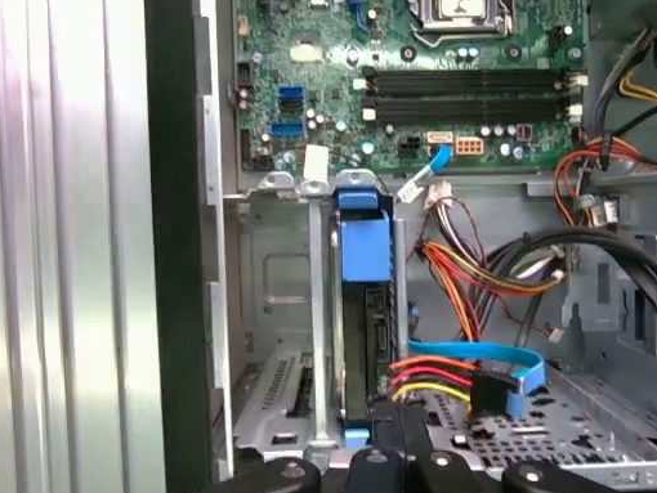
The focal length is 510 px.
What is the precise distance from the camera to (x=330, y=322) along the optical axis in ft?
0.77

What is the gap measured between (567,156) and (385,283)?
189 millimetres

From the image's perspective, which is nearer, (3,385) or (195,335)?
(195,335)

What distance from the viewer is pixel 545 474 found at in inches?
4.24

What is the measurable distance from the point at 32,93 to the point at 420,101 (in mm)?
284

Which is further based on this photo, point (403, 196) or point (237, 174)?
point (237, 174)

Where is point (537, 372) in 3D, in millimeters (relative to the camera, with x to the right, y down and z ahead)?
(81, 49, 194)

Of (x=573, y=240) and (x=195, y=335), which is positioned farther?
(x=573, y=240)

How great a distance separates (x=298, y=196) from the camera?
0.24 m

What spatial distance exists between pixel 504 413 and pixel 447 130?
230 mm

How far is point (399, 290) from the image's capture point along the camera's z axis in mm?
234

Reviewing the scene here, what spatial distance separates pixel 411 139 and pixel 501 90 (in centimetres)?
7.3

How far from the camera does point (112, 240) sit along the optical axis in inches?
15.26

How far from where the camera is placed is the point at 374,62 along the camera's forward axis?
35.5 centimetres

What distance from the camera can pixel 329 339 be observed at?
235 millimetres

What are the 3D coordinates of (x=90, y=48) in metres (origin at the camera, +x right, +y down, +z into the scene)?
(-0.175, -0.146, 0.378)

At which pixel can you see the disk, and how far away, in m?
(360, 316), 0.230 m

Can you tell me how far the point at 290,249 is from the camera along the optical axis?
0.38 metres
